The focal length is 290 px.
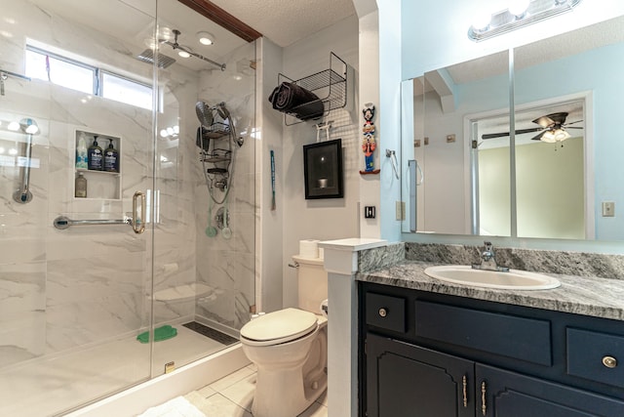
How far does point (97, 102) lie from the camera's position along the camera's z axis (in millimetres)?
2316

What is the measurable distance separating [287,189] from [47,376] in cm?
206

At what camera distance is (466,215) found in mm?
1506

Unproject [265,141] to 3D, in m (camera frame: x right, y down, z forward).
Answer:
(-0.39, -0.56, 2.40)

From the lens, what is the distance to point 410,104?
1.68m

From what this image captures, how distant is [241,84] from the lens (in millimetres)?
2543

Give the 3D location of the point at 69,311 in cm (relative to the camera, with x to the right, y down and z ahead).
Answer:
(-183, 77, 217)

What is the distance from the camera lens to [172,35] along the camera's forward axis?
89.3 inches

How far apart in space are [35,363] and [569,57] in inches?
140

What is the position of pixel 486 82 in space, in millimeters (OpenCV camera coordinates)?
(886, -640, 1463)

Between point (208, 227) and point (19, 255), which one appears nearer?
point (19, 255)

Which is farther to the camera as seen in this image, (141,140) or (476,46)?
(141,140)

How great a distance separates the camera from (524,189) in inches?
53.7

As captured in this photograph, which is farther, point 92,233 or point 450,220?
point 92,233

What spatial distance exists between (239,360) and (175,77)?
2.37 metres

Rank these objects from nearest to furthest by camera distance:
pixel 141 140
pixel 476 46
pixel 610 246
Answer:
pixel 610 246 < pixel 476 46 < pixel 141 140

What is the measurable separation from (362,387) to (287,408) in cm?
56

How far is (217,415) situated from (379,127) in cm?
181

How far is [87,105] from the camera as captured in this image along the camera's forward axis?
2264 mm

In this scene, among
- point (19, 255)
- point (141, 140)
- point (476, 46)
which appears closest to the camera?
point (476, 46)

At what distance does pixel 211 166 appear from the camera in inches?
104

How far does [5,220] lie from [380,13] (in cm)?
264

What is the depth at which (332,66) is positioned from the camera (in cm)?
219
